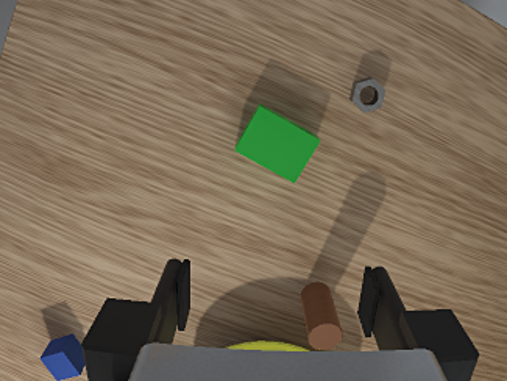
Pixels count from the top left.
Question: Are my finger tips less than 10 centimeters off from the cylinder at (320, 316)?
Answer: nope

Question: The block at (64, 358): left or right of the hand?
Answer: left

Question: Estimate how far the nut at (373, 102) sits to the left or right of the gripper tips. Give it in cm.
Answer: 8.8 centimeters right

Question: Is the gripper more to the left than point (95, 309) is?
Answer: nope

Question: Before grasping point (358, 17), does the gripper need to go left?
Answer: nope

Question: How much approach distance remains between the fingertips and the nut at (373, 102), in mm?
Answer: 226 millimeters

